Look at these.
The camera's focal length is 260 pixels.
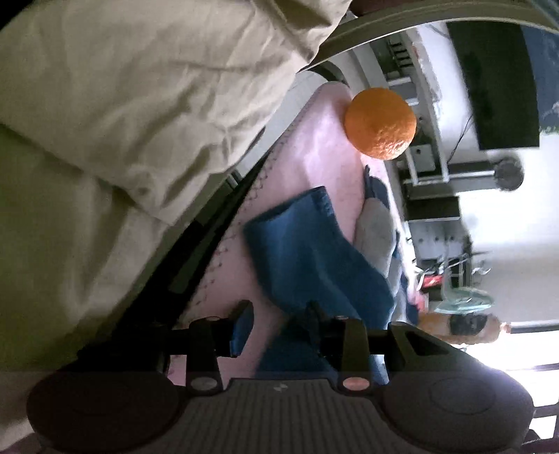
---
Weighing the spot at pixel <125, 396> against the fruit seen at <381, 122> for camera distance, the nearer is the spot at pixel <125, 396>.
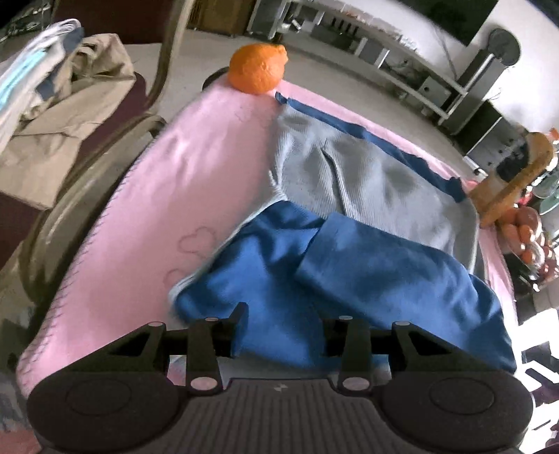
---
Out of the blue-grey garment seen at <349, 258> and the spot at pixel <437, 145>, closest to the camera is the blue-grey garment seen at <349, 258>.
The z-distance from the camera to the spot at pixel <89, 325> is 160 mm.
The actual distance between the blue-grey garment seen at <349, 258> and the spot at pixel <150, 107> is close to 336 mm.
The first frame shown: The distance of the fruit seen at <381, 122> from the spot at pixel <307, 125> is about 106 mm.
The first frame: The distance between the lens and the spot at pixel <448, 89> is 1527 mm.
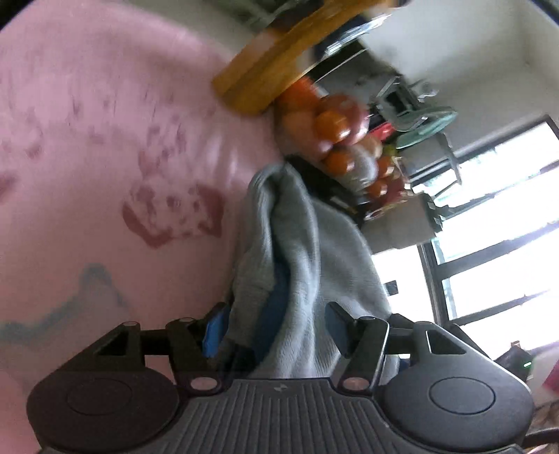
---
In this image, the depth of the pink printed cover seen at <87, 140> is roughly 161 mm.
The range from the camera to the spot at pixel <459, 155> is 2198 mm.
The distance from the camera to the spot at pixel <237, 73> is 278 mm.
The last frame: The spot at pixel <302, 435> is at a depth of 43 mm.
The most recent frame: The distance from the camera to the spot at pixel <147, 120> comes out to 213 mm.
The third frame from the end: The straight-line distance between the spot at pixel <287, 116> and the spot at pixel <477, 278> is 3199 mm.
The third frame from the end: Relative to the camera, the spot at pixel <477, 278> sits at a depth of 2415 mm.
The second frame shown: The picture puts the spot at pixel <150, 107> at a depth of 303 mm.
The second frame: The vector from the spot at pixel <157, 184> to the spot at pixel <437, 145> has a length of 2061 mm.
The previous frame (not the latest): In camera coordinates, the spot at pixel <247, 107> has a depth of 367 mm.
